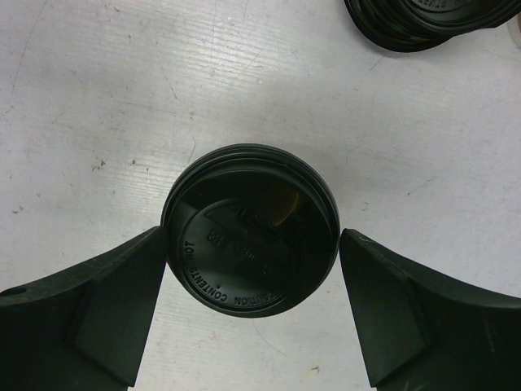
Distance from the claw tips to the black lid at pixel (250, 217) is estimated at 12 mm.
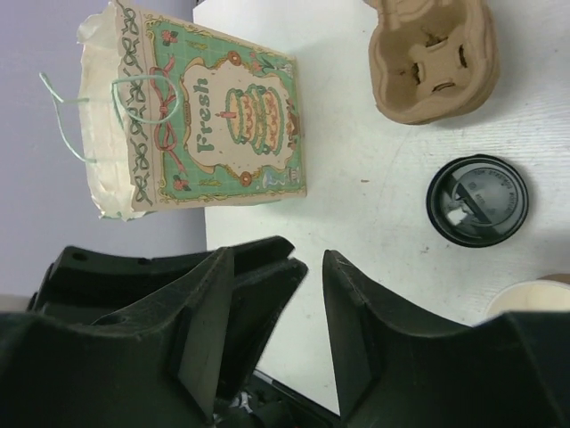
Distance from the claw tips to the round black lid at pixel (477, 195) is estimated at 287 mm.
